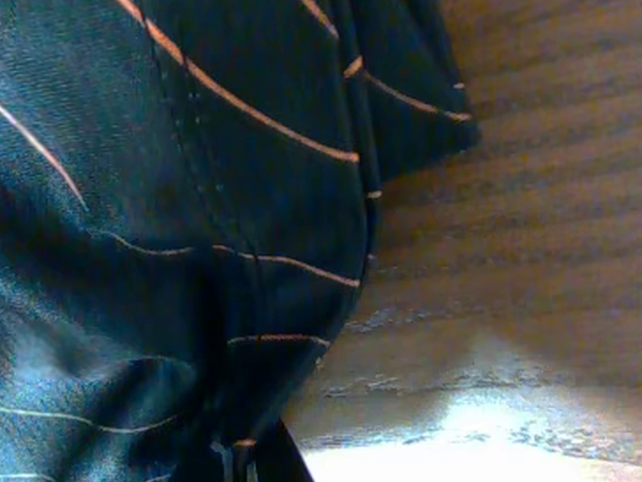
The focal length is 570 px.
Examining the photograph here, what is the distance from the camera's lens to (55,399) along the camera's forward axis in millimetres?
97

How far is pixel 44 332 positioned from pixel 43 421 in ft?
0.065

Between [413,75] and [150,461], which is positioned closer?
[413,75]

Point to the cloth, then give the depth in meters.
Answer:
[32,283], 0.087 meters

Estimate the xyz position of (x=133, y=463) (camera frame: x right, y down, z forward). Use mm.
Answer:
(-34, 40, 99)

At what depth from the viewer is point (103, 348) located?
9.1cm

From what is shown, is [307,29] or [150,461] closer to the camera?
[307,29]

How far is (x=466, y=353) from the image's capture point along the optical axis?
0.086 metres

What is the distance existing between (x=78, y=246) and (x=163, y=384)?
0.027m

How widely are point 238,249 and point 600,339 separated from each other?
0.051 m

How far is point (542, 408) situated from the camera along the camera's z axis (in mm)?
87

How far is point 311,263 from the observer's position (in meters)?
0.085

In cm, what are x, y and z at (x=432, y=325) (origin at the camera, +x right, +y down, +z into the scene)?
(1.6, 1.2, 8.5)

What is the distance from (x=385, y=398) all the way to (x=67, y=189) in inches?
2.29

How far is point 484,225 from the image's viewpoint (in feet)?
0.261

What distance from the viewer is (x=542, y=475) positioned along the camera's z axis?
9.0cm

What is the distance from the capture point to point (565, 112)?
2.88 inches
